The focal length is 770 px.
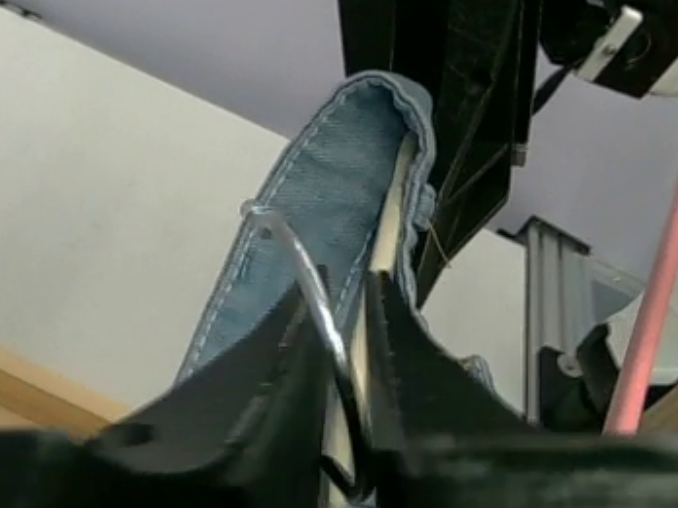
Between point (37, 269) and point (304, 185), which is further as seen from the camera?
point (37, 269)

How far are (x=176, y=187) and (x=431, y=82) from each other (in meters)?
0.582

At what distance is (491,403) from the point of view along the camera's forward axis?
0.084 meters

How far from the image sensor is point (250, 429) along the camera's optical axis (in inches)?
3.04

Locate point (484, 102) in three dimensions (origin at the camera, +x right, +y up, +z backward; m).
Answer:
(0.049, 0.052, -0.256)

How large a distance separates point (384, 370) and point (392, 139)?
152 millimetres

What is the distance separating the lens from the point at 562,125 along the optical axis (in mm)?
903

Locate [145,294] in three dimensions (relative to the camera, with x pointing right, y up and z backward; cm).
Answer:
(-17.6, -3.6, -71.1)

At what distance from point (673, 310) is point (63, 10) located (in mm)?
773

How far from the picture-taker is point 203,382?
0.094 metres

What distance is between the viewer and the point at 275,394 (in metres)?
0.088

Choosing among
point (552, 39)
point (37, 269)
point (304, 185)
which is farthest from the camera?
point (37, 269)

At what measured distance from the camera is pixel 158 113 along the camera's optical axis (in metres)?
0.876

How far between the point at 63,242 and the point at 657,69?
54.4cm

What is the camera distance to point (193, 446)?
0.072 m

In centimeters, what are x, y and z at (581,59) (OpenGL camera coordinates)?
(11.3, 9.1, -34.7)

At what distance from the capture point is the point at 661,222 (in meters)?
0.959

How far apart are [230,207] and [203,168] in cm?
5.9

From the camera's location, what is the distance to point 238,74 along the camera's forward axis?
949 millimetres

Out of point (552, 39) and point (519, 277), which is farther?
point (519, 277)

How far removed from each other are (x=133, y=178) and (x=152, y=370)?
0.227 metres

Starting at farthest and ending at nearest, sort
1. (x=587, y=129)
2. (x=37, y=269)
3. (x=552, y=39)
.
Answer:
(x=587, y=129) → (x=37, y=269) → (x=552, y=39)

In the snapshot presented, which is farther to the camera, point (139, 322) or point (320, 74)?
point (320, 74)
